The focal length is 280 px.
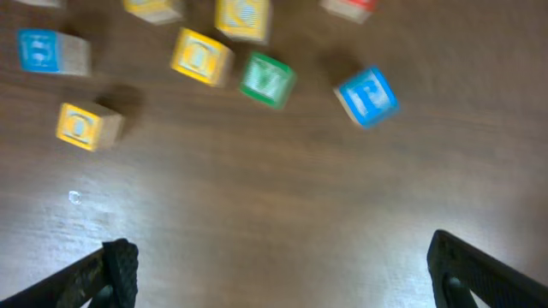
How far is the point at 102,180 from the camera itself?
0.262 meters

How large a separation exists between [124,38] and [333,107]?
7.29 inches

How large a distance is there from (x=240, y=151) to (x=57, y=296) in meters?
0.186

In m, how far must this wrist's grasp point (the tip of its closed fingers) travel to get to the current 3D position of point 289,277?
0.192

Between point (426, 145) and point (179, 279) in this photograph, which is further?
point (179, 279)

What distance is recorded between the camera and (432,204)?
23.9 cm

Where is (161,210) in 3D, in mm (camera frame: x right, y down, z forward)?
(-107, 54, 264)

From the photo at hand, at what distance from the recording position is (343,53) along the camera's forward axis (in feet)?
0.723

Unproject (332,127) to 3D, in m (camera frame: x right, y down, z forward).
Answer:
(0.049, -0.022, 0.234)

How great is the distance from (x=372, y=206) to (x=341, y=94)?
0.107 m

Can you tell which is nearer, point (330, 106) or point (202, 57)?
point (202, 57)

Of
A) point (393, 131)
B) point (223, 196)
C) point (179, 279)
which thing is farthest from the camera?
point (179, 279)

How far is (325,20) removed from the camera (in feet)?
0.710

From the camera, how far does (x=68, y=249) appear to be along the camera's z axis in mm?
282

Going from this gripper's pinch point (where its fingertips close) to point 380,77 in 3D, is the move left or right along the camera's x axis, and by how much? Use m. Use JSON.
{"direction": "right", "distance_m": 0.075}

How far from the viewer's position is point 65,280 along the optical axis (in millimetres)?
67

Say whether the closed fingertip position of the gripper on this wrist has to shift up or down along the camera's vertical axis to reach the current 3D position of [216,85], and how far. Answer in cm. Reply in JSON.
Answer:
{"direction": "up", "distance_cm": 8.7}

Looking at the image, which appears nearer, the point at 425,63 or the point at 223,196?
the point at 425,63

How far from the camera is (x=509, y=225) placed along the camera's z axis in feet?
0.778

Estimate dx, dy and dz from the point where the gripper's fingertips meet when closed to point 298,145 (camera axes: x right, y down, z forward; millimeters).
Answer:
(22, -41, 144)

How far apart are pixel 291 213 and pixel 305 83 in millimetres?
115

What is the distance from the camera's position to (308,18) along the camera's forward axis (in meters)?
0.217

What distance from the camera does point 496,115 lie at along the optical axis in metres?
0.220

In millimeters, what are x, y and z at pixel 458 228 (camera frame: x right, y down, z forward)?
(162, 65, 242)

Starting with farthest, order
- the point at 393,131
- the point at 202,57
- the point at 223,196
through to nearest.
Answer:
the point at 223,196 > the point at 393,131 > the point at 202,57

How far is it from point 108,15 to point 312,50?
173 mm

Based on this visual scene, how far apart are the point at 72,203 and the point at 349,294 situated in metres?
0.284
